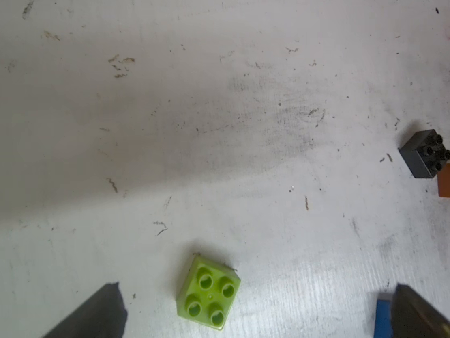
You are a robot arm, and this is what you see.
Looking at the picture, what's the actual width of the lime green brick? about 3.5 cm
